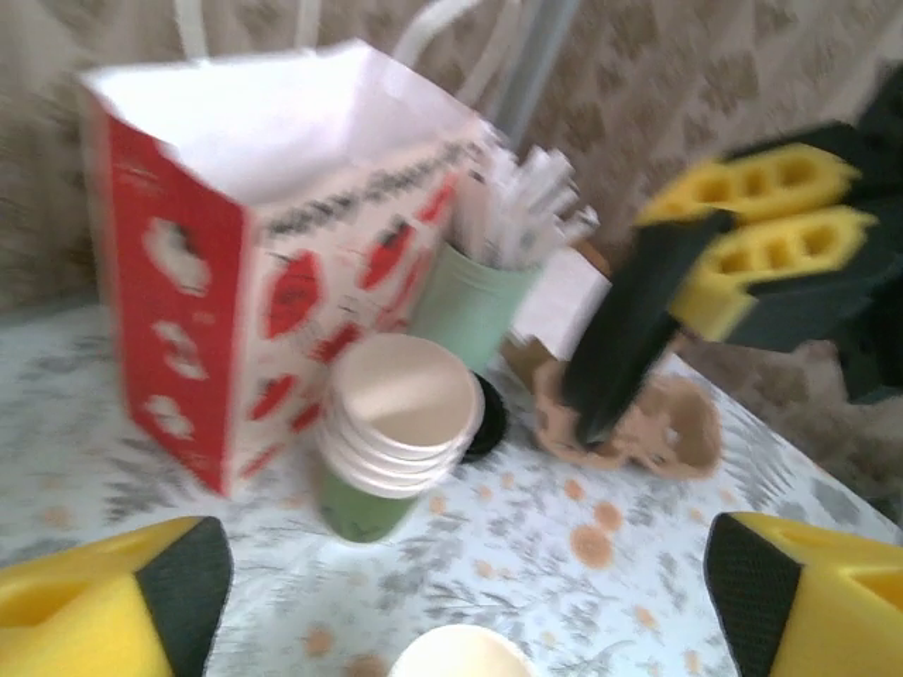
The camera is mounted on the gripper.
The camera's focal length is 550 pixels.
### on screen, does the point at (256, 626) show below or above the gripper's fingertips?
Below.

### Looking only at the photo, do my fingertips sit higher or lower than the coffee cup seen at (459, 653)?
Higher.

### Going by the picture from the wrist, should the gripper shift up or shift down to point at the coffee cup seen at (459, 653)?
Down.

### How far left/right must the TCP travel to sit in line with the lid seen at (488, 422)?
2.7 centimetres right.

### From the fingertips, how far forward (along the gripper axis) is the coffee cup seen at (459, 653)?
Roughly 12.0 centimetres.

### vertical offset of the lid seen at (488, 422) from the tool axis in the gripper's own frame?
21.9 centimetres down.

